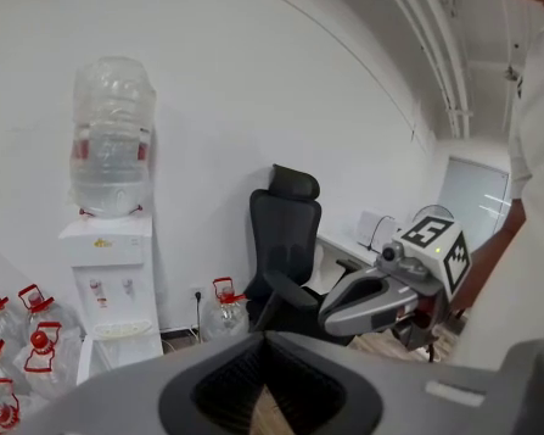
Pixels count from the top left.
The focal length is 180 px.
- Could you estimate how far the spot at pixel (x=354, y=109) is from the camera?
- It's roughly 52 inches from the lens.
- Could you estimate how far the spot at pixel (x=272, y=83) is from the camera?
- It's roughly 36 inches from the lens.
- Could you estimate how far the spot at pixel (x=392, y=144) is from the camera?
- It's roughly 68 inches from the lens.
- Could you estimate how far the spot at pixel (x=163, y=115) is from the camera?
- It's roughly 27 inches from the lens.
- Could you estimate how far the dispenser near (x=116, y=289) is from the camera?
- It's roughly 19 inches from the lens.
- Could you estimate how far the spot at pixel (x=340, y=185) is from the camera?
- It's roughly 55 inches from the lens.
